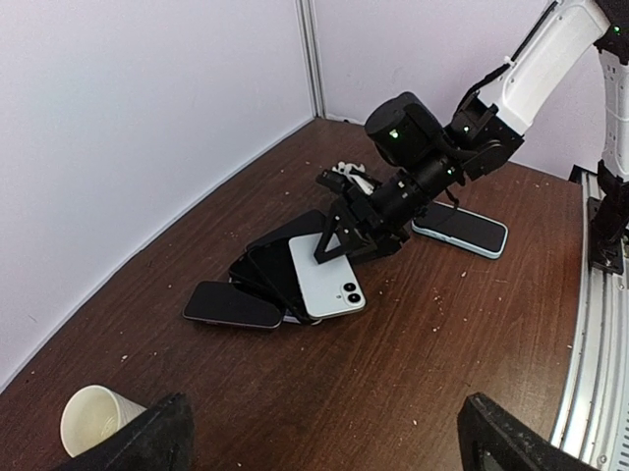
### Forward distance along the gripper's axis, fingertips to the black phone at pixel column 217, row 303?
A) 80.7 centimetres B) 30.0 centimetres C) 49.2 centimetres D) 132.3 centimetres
B) 30.0 centimetres

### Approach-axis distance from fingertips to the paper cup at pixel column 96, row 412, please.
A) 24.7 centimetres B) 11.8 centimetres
B) 11.8 centimetres

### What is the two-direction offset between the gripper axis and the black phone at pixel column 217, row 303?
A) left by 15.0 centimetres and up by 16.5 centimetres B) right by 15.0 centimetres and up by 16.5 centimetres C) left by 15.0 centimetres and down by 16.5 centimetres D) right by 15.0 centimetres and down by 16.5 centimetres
C) left by 15.0 centimetres and down by 16.5 centimetres

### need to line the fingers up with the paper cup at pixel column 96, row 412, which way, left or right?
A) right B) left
B) left

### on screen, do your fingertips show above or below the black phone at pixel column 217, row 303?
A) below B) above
A) below

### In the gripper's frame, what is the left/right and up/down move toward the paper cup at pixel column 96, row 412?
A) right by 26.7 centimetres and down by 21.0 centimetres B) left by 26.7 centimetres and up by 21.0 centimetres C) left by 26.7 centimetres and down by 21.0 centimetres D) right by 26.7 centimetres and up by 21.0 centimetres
C) left by 26.7 centimetres and down by 21.0 centimetres

